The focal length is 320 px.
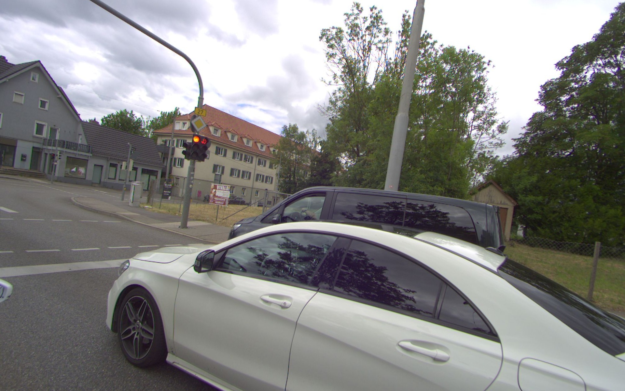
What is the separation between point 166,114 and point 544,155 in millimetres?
61200

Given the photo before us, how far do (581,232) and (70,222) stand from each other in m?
24.7

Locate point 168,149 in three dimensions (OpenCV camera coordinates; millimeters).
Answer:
(-22442, -8087, 49635)

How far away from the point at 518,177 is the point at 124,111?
5294 centimetres

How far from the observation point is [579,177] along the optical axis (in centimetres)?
2070

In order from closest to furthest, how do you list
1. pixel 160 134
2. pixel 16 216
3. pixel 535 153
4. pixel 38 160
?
1. pixel 16 216
2. pixel 535 153
3. pixel 38 160
4. pixel 160 134

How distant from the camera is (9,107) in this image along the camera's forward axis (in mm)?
33223

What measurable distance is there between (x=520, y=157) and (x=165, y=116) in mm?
58684

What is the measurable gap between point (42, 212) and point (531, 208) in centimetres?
2509

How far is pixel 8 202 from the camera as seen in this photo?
12.4 meters

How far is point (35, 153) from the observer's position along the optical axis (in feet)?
118

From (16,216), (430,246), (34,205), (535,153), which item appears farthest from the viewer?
(535,153)

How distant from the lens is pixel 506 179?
2175cm

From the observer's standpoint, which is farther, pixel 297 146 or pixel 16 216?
pixel 297 146

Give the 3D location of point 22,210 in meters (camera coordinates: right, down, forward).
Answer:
(-9.69, 0.21, 10.70)

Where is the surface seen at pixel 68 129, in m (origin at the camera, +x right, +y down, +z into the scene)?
(-28.92, -8.45, 37.89)

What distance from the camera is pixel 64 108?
37284mm

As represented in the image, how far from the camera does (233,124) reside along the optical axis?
58.5m

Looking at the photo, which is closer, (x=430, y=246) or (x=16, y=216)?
(x=430, y=246)

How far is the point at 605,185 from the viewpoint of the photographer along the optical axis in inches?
853

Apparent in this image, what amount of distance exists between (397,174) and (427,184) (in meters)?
2.10

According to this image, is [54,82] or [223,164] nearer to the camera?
[54,82]

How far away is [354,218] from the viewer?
255cm
